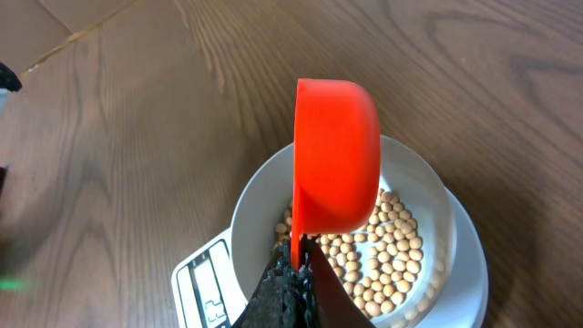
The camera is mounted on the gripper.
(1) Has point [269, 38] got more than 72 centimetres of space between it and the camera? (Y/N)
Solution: N.
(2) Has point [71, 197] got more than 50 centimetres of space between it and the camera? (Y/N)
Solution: N.
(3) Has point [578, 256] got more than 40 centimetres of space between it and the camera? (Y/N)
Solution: N.
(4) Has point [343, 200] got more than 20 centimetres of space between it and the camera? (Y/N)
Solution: N.
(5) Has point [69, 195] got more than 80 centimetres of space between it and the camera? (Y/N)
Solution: N.
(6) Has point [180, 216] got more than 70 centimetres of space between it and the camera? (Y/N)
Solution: N.
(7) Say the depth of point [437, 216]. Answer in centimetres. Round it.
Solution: Roughly 15 centimetres from the viewpoint.
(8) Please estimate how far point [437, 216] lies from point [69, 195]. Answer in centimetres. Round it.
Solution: 44 centimetres or so.
